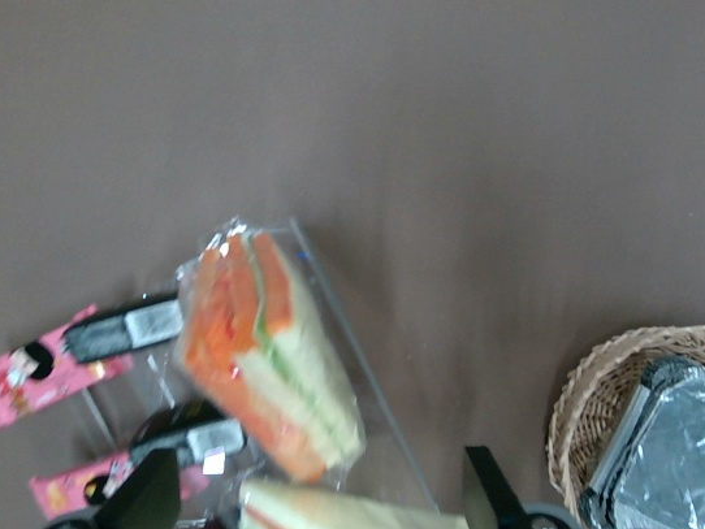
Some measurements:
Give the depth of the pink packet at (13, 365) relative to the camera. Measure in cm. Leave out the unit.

37.1

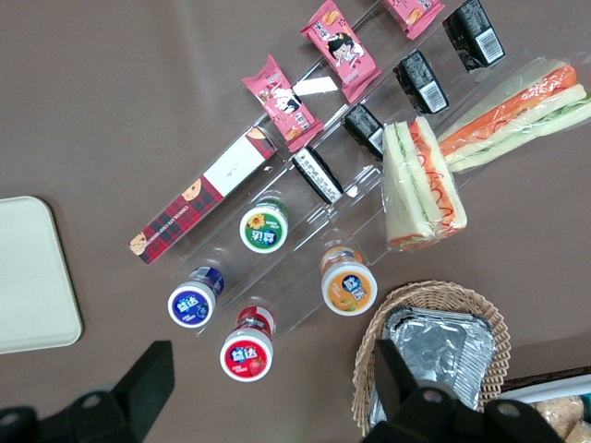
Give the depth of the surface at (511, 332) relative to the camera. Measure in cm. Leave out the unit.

60.9

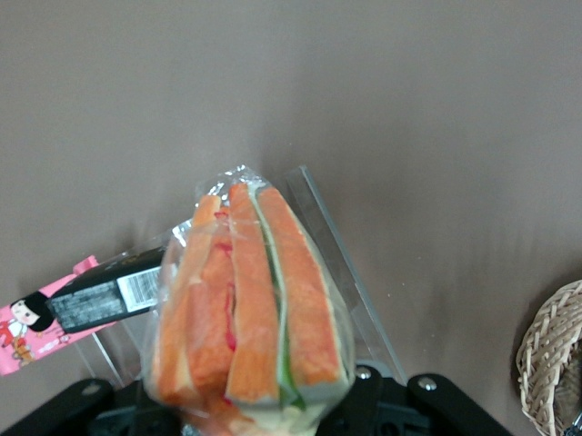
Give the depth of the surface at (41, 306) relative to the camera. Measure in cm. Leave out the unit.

26.4

